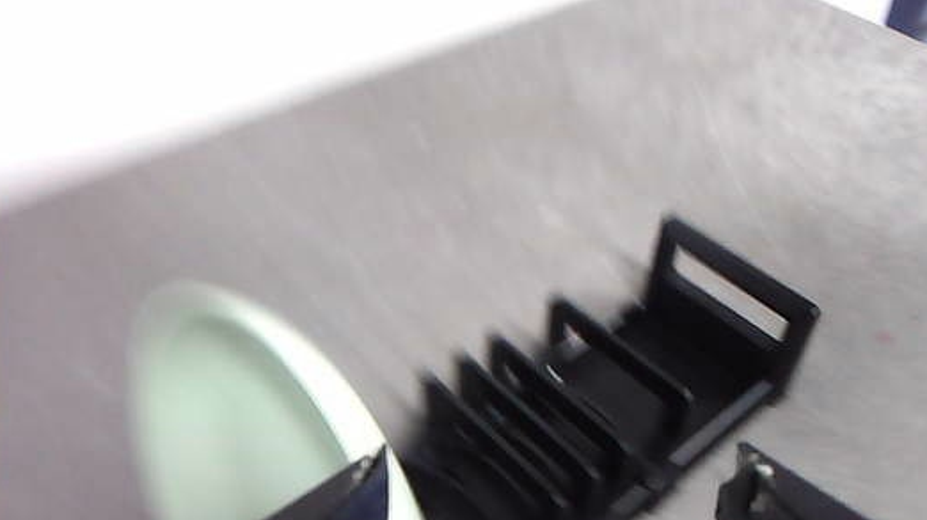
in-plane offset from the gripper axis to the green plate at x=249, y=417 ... 13.4 cm left, 9.3 cm down
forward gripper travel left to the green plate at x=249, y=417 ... 19.4 cm
